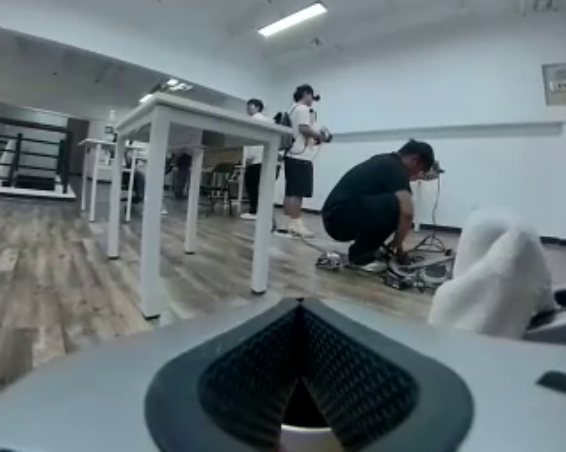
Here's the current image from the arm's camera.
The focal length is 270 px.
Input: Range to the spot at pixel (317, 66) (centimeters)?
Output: 446 cm.
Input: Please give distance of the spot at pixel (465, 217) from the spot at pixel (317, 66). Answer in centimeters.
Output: 369 cm.
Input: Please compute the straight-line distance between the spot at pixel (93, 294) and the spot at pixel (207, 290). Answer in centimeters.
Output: 49 cm.
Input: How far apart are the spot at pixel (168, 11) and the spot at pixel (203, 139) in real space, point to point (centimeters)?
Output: 426 cm.
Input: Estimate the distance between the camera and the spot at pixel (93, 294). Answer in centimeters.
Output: 99 cm.
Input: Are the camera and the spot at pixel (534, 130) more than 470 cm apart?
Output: No.
